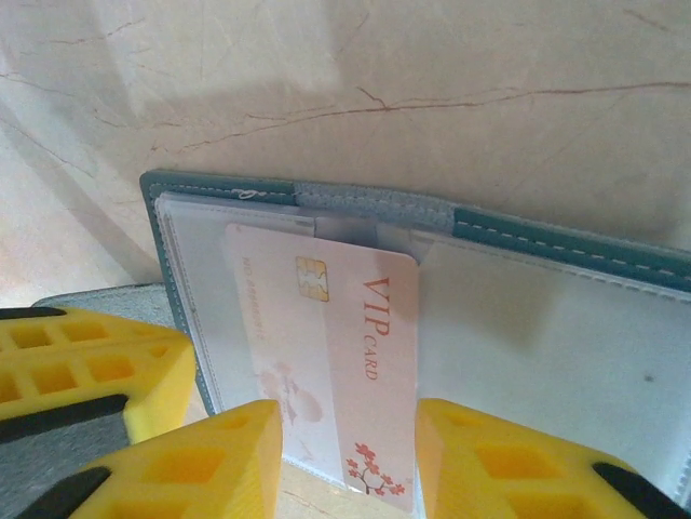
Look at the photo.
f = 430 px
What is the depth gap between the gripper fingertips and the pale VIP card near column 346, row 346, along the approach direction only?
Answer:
2.5 cm
